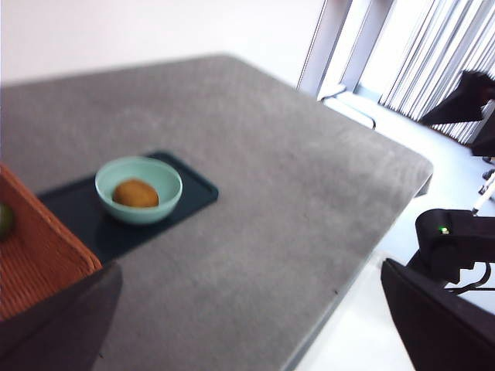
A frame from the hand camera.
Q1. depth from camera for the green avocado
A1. ~42.2 cm

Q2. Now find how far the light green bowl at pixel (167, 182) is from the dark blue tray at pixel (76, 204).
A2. ~13.5 cm

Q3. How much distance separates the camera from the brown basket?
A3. ~41.9 cm

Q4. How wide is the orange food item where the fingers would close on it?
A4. ~5.9 cm

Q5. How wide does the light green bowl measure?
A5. ~11.8 cm

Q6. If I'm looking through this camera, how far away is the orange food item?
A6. ~50.6 cm

